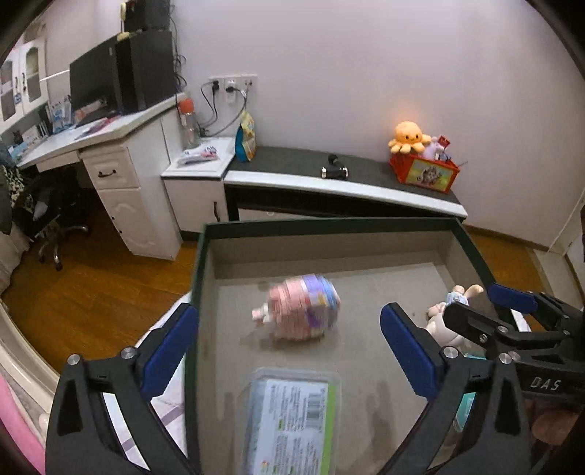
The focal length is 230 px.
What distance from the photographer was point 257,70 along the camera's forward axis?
2.738 feet

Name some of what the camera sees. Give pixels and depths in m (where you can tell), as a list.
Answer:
- dark-rimmed box (205,234): 0.178 m
- green label (292,420): 0.105 m
- desk (91,145)

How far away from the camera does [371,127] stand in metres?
0.991

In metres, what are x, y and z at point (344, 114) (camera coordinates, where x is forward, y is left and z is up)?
(0.966, -0.286, 0.622)

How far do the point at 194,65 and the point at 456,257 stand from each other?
4.146 feet

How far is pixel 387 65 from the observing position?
741 millimetres

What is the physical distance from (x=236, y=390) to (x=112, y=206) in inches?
41.10

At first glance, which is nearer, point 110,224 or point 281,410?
point 281,410

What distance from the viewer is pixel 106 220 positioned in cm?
125.2

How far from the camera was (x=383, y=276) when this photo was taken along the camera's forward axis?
0.221 meters

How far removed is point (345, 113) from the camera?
3.159ft

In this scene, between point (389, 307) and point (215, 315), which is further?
point (215, 315)

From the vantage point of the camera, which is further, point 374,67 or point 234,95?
point 234,95

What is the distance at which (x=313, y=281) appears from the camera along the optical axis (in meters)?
0.157

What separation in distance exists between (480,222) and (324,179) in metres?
1.447

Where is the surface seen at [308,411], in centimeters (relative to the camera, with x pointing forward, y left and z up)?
(10.9, -1.3, -10.5)

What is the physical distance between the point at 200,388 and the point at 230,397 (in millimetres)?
34

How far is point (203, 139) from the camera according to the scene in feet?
3.527
